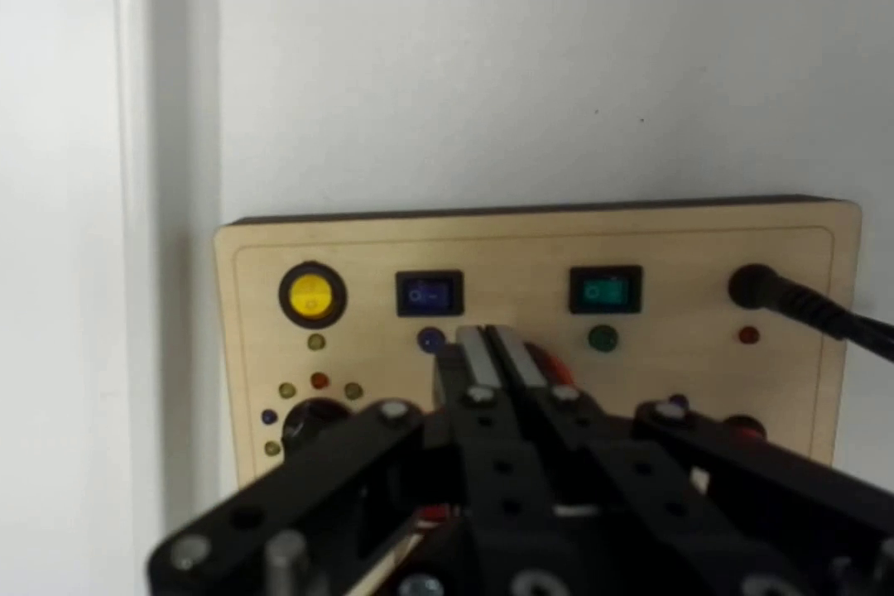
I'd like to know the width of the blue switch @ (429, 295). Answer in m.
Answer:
Something like 0.014 m.
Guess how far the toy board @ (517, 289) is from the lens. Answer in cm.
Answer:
Its depth is about 18.7 cm.
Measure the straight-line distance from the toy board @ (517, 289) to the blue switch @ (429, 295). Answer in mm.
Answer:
About 27 mm apart.
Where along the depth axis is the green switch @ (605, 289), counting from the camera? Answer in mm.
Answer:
It's roughly 183 mm from the lens.
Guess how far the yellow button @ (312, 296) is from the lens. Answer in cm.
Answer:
That's 19.5 cm.
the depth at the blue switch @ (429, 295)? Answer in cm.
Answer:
19.0 cm or so.
